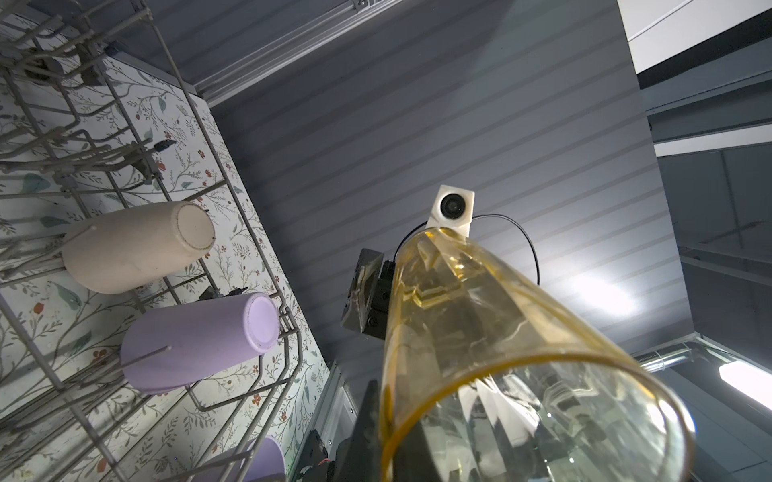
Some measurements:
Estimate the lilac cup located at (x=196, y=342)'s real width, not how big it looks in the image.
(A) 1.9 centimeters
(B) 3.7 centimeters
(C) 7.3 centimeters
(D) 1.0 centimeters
C
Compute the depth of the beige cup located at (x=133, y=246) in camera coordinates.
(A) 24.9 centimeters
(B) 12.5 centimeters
A
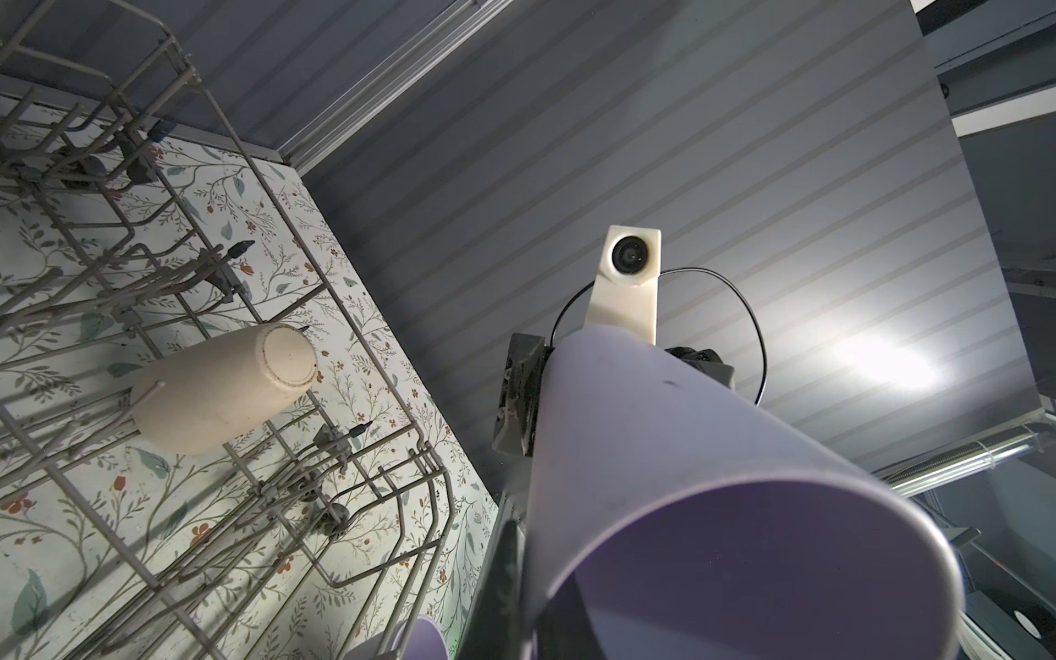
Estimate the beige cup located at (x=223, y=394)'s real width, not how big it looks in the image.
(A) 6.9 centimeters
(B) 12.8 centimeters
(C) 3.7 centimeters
A
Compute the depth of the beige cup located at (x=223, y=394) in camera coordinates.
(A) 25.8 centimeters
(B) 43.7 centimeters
A
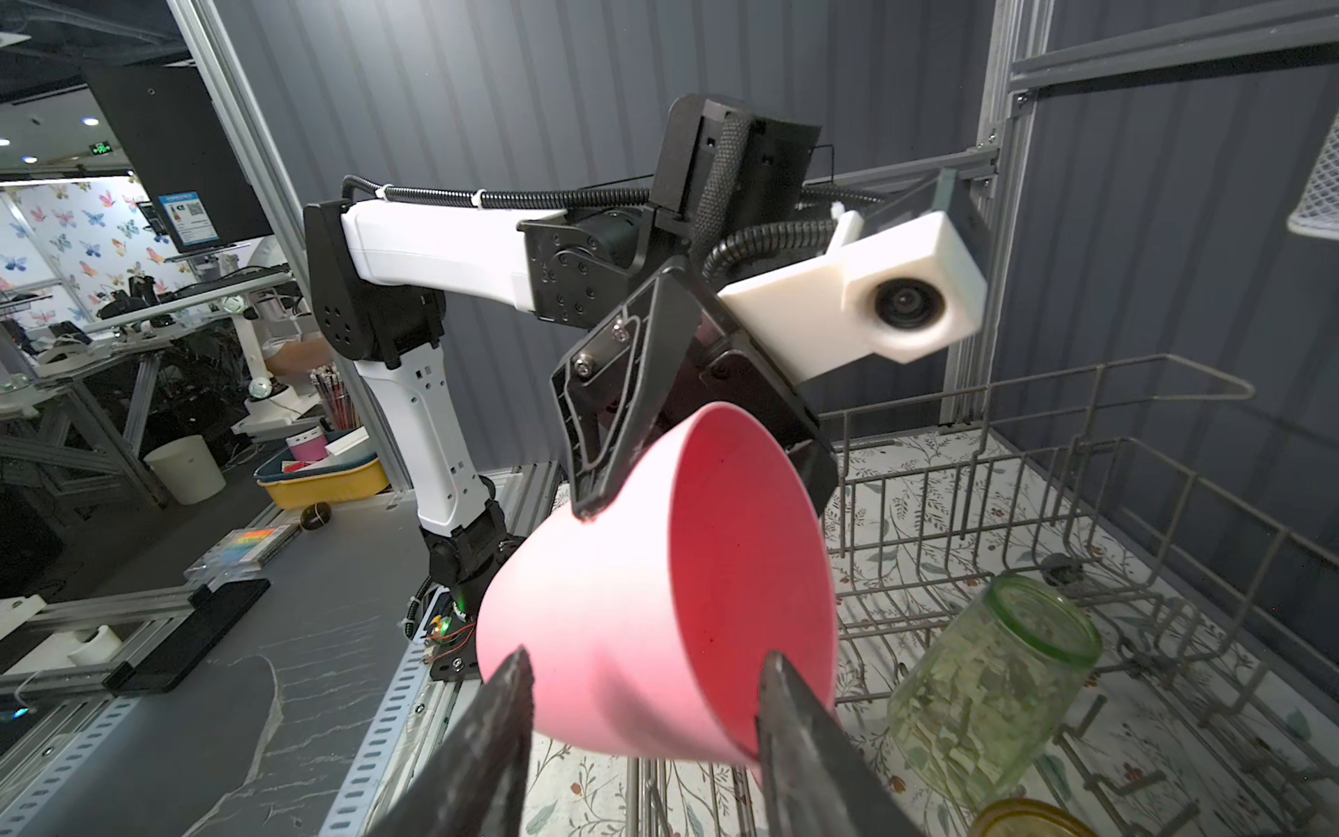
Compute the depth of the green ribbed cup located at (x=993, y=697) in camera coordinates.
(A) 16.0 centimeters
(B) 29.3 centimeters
B
